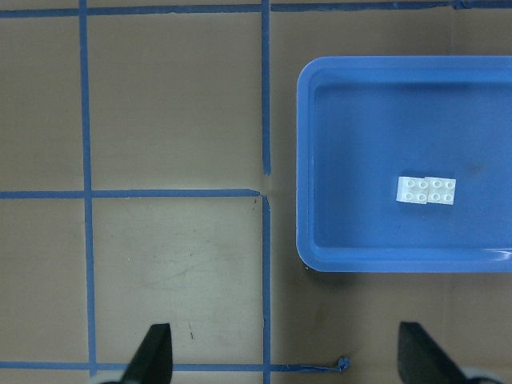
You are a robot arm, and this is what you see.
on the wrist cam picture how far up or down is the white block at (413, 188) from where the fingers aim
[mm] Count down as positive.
-29
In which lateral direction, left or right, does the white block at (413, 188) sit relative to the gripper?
right
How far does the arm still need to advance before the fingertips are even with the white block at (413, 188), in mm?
313
